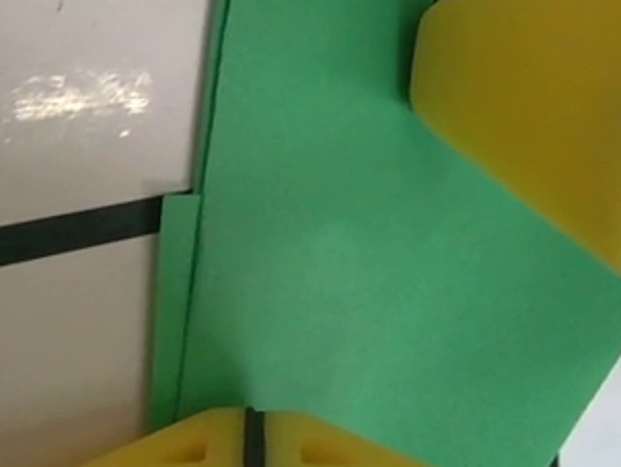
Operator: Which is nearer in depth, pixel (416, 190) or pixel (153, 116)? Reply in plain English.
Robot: pixel (153, 116)
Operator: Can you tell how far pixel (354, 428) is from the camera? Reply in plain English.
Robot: Depth: 110 mm.
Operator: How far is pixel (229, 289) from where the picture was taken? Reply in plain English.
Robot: I'd estimate 94 mm.
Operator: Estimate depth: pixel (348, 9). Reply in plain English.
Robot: 99 mm from the camera.
